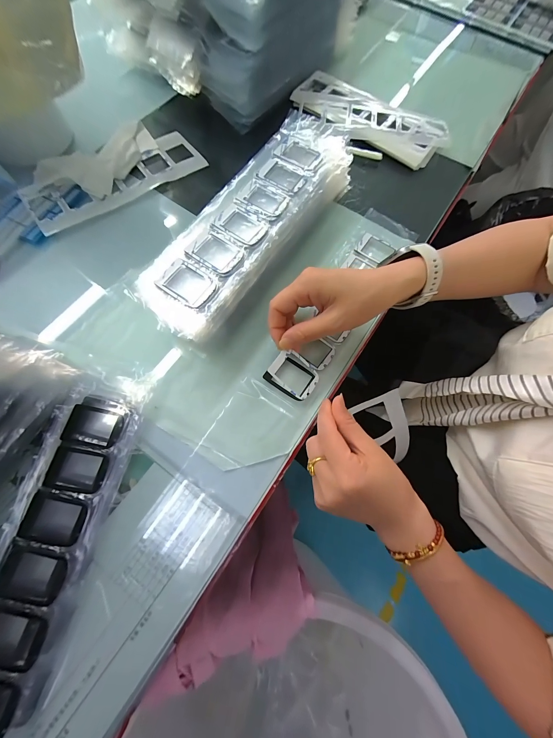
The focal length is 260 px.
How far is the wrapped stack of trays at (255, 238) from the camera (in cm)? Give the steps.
Opposite edges: (340, 131), (161, 323)
Physical size ≈ 30.2 cm
Size in the image = √((340 - 161)² + (323 - 131)²) = 262 px
Distance from the camera = focal length · physical size / size in the image = 260 · 30.2 / 262 = 30.0 cm
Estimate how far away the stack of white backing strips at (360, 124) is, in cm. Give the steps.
Opposite edges: (302, 83), (436, 150)
Physical size ≈ 23.3 cm
Size in the image = √((436 - 302)² + (150 - 83)²) = 150 px
Distance from the camera = focal length · physical size / size in the image = 260 · 23.3 / 150 = 40.4 cm
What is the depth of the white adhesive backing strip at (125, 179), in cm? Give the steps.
Opposite edges: (26, 207), (187, 140)
Physical size ≈ 23.6 cm
Size in the image = √((187 - 26)² + (207 - 140)²) = 174 px
Distance from the camera = focal length · physical size / size in the image = 260 · 23.6 / 174 = 35.3 cm
